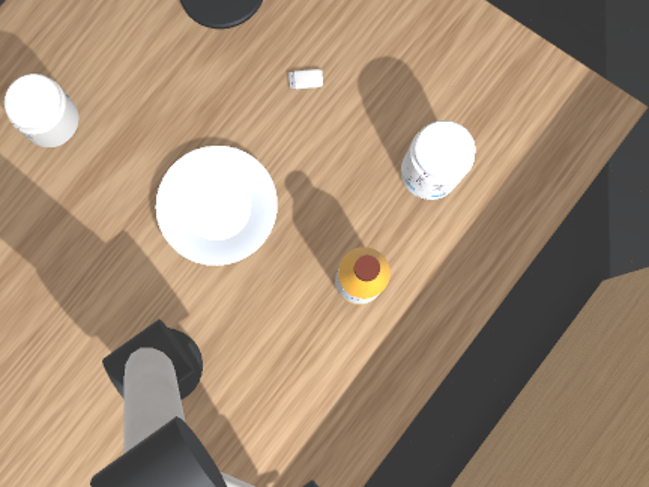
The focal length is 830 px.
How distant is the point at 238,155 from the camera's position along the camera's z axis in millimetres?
1149

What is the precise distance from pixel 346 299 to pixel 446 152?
238 millimetres

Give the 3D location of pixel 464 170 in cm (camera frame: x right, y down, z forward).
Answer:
(16.9, -8.9, 104.3)

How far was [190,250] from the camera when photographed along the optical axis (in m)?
1.129

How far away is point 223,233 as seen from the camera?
3.758 ft

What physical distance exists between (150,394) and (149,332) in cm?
18.2

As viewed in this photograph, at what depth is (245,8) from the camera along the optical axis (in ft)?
3.889

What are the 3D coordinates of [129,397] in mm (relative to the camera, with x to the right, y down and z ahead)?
(-191, 152, 814)

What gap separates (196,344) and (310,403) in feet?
0.555

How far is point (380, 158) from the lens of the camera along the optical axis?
1172 millimetres

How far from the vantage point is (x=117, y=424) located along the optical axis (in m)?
1.107

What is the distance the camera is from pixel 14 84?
107.5 cm

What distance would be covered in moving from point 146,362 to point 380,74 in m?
0.546

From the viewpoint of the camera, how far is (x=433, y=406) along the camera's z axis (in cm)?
193.4
